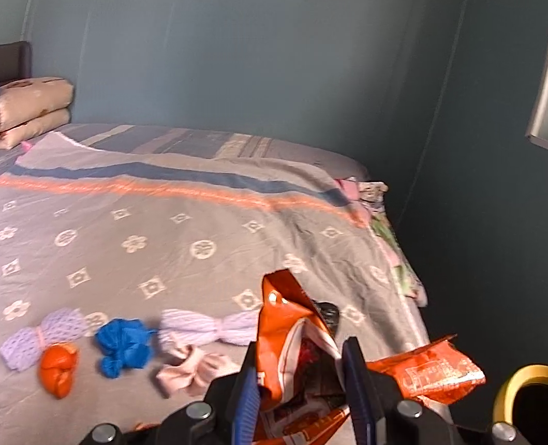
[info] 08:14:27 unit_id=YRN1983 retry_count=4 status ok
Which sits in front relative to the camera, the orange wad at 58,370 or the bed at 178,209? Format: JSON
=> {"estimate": "orange wad"}
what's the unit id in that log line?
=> the unit id is YRN1983.
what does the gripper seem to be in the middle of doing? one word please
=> grasping
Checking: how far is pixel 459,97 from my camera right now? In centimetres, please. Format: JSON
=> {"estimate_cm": 122.5}
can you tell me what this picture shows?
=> a dark gripper is at a shiny, crumpled wrapper in front of a bed with a patterned cover and several small bunched-up items lying on it.
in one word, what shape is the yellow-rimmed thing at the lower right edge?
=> round
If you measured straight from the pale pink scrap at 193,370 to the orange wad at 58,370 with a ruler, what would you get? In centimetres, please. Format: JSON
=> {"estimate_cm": 16.3}
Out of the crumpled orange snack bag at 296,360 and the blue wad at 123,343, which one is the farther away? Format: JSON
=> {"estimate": "blue wad"}
